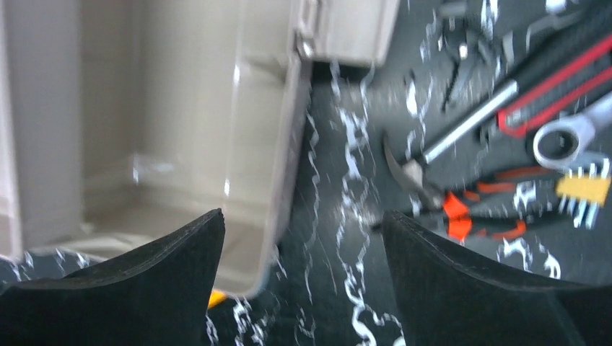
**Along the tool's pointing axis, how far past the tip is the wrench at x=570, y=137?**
It's 10.0 centimetres.

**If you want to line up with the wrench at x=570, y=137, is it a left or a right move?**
Right, that's it.

